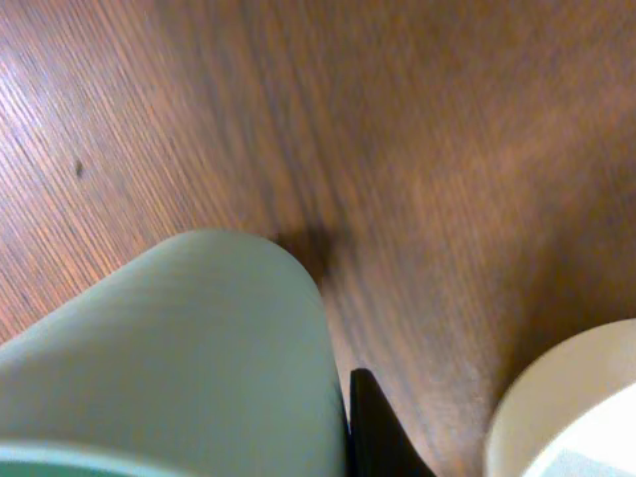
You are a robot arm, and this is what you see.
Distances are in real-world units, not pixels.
how far is it the spot at pixel <620, 45> to the spot at pixel <300, 109>
No need to be exact. Tell me briefly. -> Roughly 96 mm in a straight line.
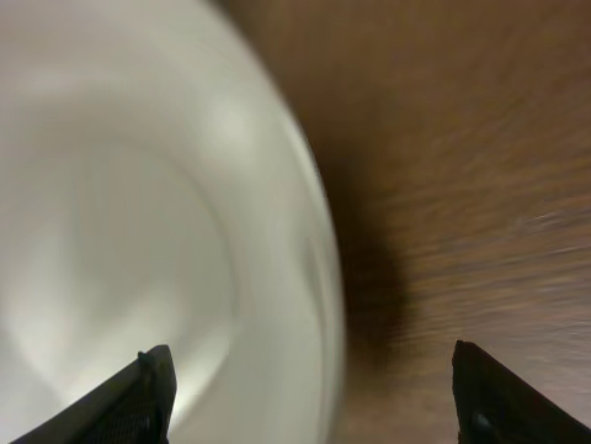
how far is it the spot at pixel <536, 131> to the spot at pixel <12, 28>
No need to be exact. Tell me briefly. -> Roughly 199 mm in a straight line.
